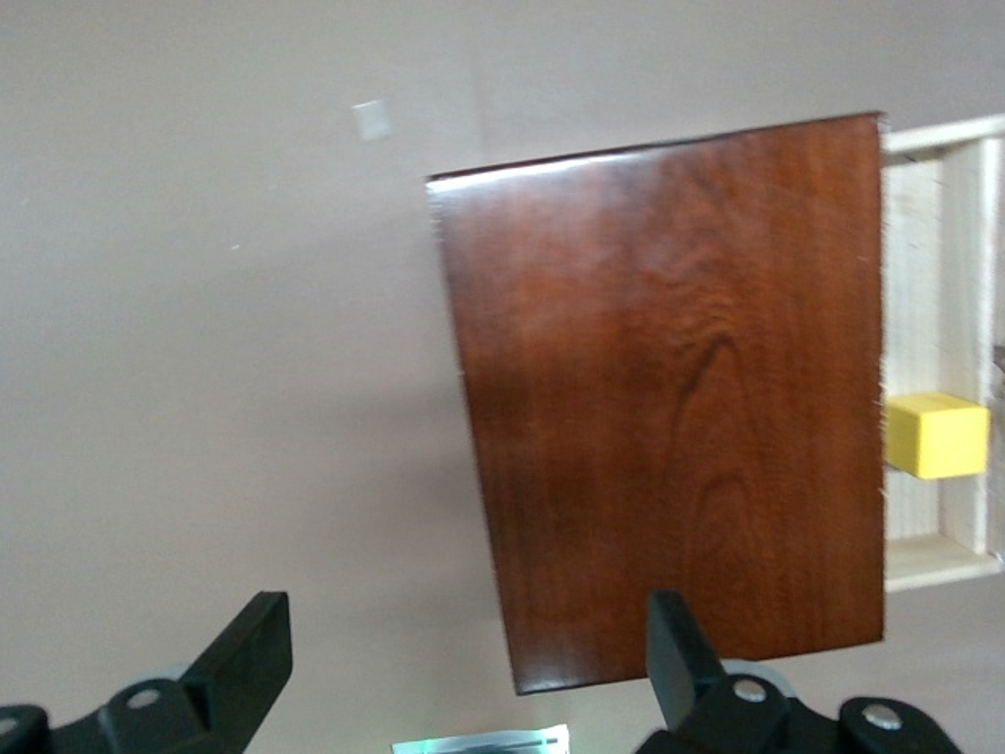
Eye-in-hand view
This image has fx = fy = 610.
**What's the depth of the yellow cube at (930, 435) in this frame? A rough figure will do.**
It's 43cm away.

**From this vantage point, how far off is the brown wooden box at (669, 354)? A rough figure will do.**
I'd estimate 36cm.

